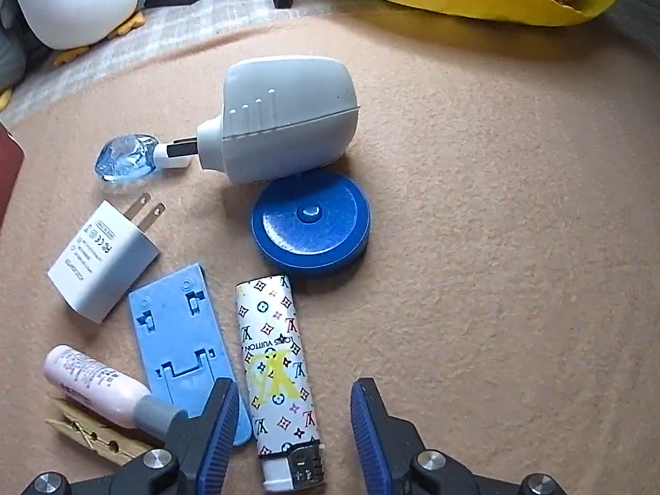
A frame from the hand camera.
If you reflected this image in a mirror held along its bottom edge, would the reflection show the white charger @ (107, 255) to the left or right of the lighter?

left

So that the arms' paths don't cross, which object should the left-hand arm in the image handle, the lighter or the white charger?

the white charger

If the items were listed from top to bottom as they appear in the image, would the white charger come before the lighter?

yes

